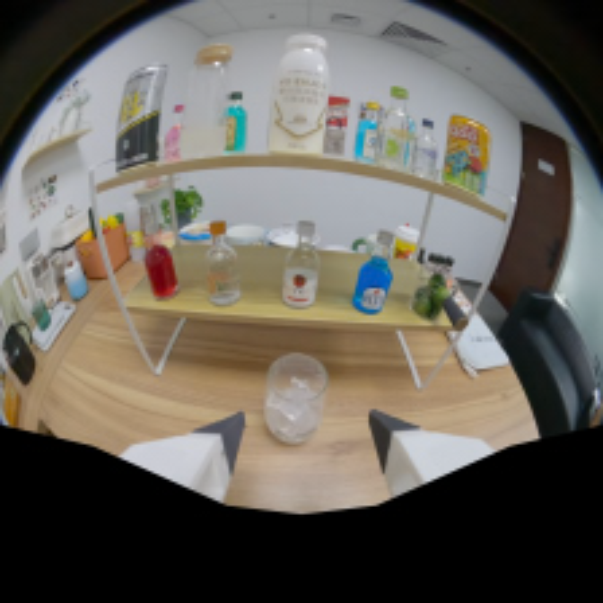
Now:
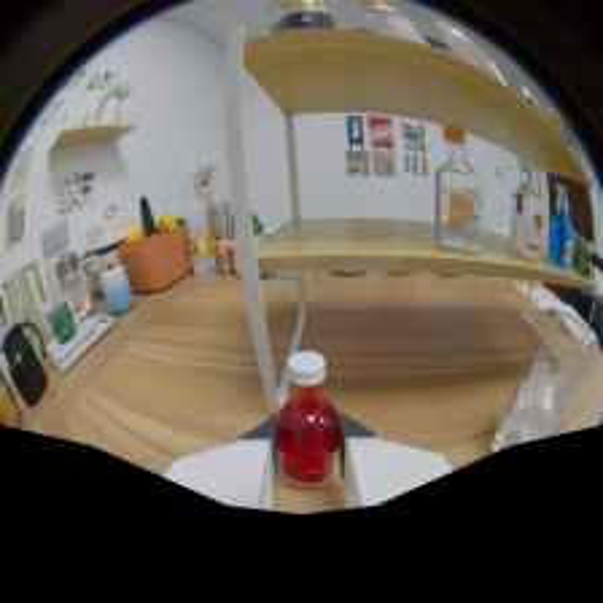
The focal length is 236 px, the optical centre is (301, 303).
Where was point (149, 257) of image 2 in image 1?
[97, 253]
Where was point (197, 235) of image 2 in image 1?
[133, 231]
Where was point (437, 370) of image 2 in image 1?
[260, 358]
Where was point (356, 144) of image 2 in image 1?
hidden
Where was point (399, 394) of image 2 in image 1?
[225, 370]
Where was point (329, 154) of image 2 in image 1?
hidden
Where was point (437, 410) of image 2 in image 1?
[244, 386]
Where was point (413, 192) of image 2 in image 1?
hidden
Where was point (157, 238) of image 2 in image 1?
[102, 238]
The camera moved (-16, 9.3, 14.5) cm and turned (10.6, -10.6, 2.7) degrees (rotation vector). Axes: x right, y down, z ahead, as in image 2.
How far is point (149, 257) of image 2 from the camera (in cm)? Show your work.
In image 1: (97, 253)
Lens distortion: too large to triangulate
Estimated depth ~ 48.7 cm
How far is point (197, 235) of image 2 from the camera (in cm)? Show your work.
In image 1: (133, 231)
Lens distortion: too large to triangulate
Estimated depth ~ 57.8 cm
